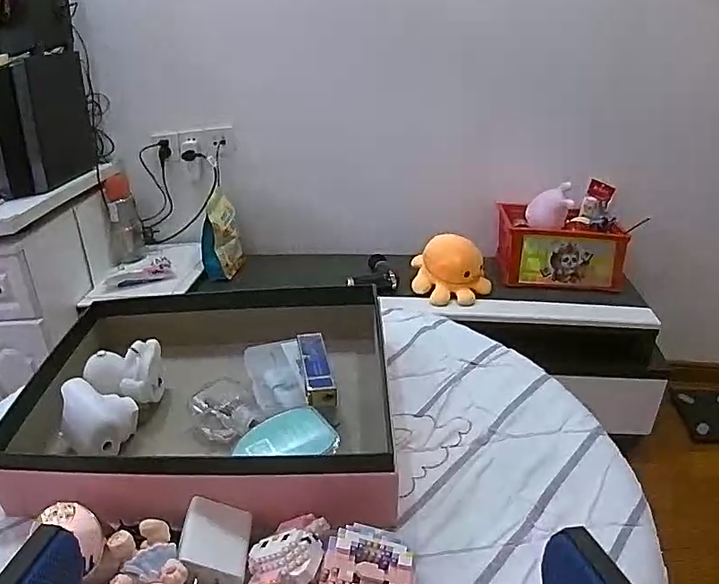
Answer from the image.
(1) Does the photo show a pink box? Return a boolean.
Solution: true
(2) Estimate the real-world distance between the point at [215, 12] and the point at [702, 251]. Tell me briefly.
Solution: roughly 1.59m
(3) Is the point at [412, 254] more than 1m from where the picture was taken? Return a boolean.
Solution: true
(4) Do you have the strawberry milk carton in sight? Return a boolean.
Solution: false
